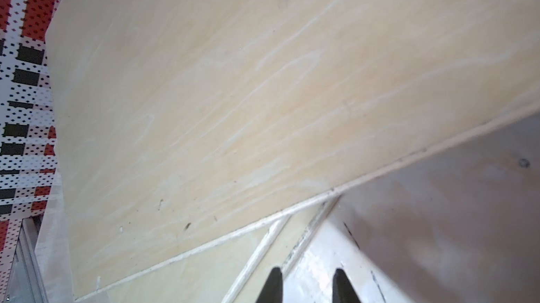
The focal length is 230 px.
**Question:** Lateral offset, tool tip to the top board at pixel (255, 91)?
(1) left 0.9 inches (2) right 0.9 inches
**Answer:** (1) left 0.9 inches

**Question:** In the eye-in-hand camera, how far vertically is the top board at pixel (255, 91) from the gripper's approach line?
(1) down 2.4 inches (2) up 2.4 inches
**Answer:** (2) up 2.4 inches

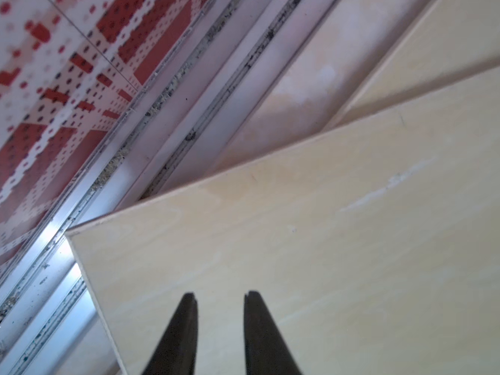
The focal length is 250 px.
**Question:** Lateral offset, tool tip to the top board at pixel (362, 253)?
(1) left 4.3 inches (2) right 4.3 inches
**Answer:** (2) right 4.3 inches

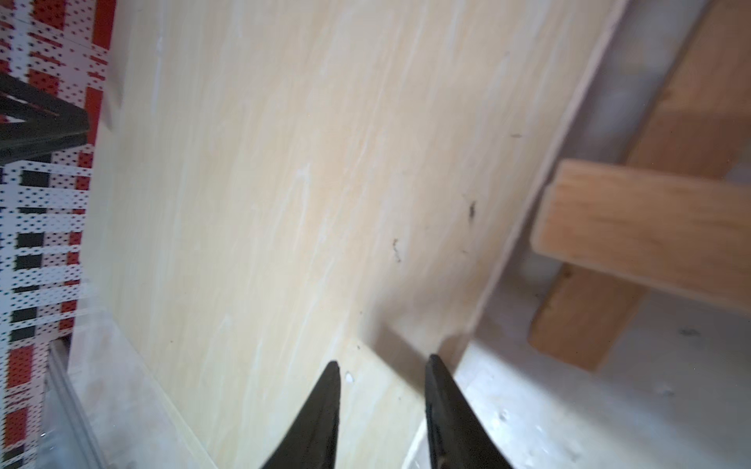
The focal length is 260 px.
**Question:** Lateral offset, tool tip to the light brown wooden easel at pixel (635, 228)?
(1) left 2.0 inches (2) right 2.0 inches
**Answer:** (2) right 2.0 inches

